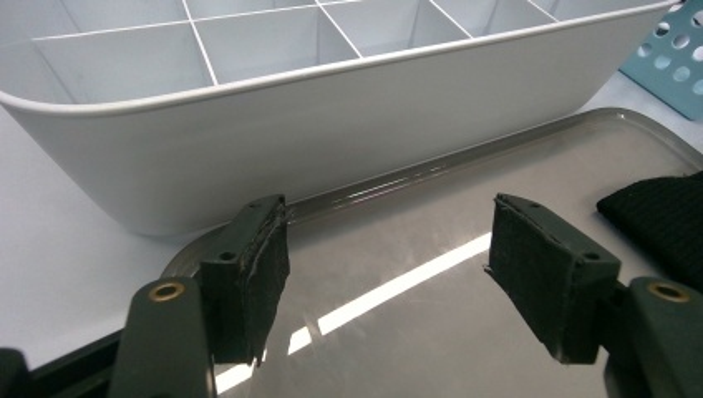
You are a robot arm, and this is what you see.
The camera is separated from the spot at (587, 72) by 7.7in.
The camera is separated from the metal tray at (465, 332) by 5.8in.
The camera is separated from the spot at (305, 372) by 5.2in.
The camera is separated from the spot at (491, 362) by 5.6in.
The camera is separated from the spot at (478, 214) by 7.2in.
